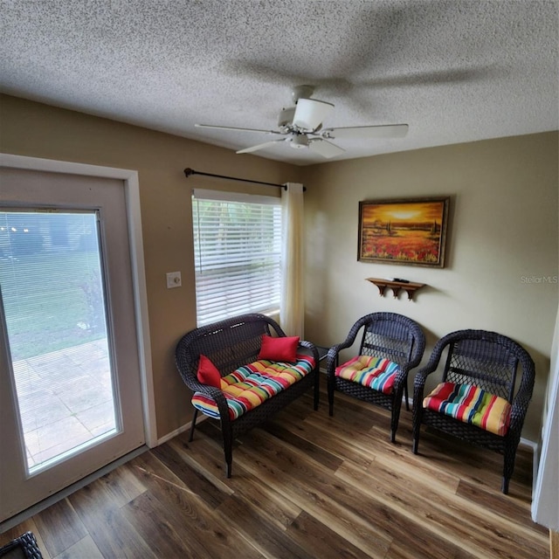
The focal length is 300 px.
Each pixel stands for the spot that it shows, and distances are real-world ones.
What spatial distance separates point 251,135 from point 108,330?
1.82 meters

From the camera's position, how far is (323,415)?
2.89 m

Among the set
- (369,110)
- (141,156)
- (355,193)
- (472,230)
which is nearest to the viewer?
(369,110)

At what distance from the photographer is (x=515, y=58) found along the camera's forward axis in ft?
4.20

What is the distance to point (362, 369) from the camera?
2859 millimetres

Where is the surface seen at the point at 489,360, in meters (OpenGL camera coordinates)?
(1.77, -0.68, -2.57)

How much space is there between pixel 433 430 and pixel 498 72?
2618mm

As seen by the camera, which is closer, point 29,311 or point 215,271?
point 29,311

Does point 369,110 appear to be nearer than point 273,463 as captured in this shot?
Yes

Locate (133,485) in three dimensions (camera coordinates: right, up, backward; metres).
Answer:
(-1.01, -1.42, -2.10)

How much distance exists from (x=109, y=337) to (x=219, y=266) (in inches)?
43.5

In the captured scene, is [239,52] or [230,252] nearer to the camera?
[239,52]

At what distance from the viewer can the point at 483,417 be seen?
2.11m

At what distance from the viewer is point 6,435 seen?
1787mm

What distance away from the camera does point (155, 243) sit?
2.35 meters

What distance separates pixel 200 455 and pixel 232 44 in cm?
261

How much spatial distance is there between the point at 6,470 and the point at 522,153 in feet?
13.5

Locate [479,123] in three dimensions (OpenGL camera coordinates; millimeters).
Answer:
(1389, 1080, -2111)

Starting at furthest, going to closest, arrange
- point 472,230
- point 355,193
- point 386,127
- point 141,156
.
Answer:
point 355,193
point 472,230
point 141,156
point 386,127

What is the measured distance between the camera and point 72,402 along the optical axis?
2074 millimetres

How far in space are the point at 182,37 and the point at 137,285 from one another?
1602 millimetres

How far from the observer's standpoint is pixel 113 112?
6.28 feet

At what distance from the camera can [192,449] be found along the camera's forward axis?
8.00 ft
